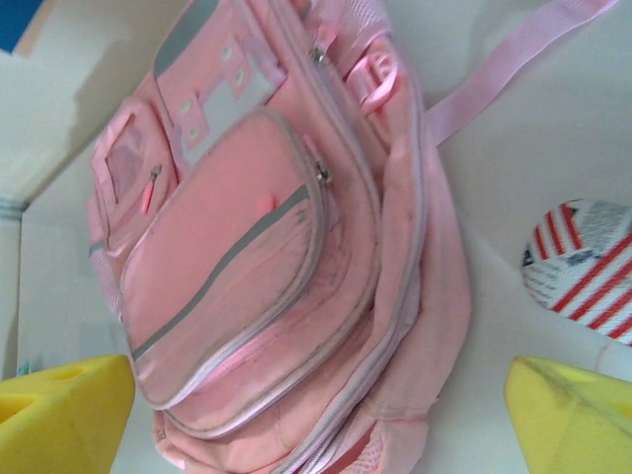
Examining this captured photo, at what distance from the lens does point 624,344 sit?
19.1 cm

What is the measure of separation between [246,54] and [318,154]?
134mm

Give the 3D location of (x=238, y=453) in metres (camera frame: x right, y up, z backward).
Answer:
(-0.051, -0.146, -0.259)

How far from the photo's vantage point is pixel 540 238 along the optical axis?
198 mm

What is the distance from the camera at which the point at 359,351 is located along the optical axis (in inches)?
8.25

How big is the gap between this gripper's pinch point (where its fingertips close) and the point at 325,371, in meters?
0.14

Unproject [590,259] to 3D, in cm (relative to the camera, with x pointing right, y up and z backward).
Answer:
(12.9, -1.0, -17.9)

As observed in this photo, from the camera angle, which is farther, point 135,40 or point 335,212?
point 135,40

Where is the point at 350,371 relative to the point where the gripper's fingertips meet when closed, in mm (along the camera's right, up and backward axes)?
(18, -39, -115)

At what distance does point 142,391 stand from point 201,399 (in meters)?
0.05

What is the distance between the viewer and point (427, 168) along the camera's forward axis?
0.728 ft

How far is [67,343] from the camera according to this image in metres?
0.56

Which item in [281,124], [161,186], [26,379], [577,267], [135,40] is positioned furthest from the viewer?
[135,40]

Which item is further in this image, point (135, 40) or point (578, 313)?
point (135, 40)

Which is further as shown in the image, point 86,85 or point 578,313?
point 86,85

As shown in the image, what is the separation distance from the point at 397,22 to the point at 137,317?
0.31 meters

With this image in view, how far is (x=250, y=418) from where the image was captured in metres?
0.24

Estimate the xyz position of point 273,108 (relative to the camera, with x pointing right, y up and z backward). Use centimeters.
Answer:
(-2.9, 9.1, -27.3)

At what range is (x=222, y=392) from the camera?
0.26 metres

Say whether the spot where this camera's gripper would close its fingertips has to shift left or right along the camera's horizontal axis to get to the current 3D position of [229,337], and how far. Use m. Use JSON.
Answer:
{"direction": "left", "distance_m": 0.048}

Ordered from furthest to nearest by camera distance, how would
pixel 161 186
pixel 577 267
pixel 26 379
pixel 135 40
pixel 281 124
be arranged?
pixel 135 40, pixel 161 186, pixel 281 124, pixel 577 267, pixel 26 379

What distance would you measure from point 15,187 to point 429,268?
2.685ft

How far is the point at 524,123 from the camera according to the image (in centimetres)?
23.4

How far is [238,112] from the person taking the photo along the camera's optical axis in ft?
0.96

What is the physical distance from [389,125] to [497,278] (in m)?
0.11

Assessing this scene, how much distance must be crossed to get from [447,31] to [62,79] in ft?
1.72

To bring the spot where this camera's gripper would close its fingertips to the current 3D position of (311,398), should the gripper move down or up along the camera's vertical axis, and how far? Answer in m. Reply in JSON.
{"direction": "down", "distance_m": 0.060}
